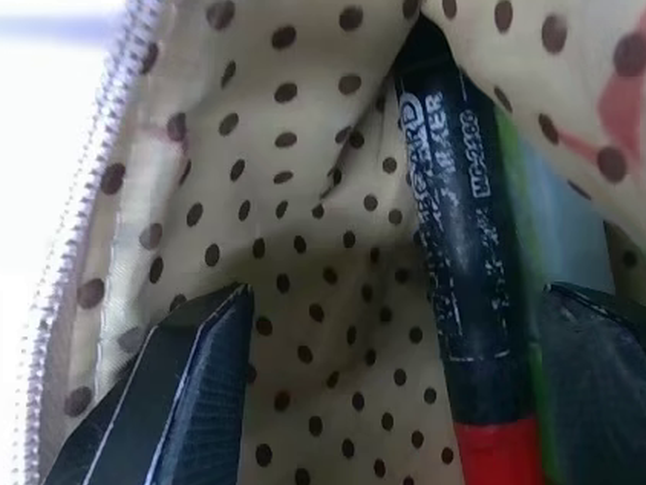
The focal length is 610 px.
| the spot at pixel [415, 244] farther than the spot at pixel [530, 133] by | 0.030 m |
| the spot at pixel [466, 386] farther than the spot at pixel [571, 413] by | 0.031 m |
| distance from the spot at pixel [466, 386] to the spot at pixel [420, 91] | 0.058 m |
